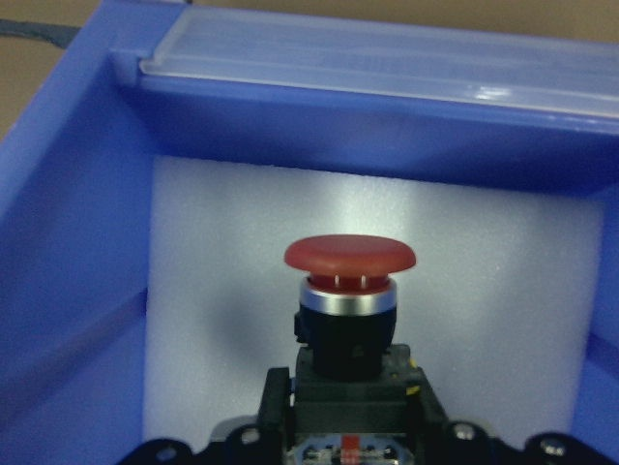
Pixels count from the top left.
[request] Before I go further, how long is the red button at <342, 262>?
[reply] Somewhere around 1.6 inches.
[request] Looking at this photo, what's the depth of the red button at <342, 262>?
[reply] The depth is 5.2 inches.
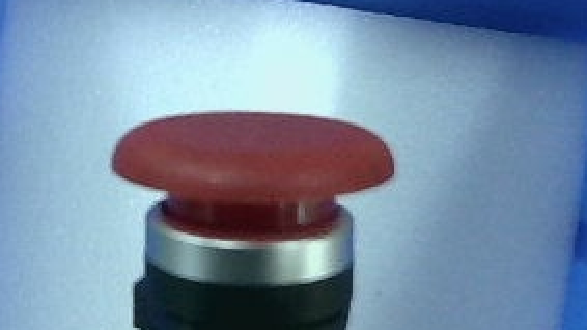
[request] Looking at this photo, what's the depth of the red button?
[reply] The depth is 5.3 inches.
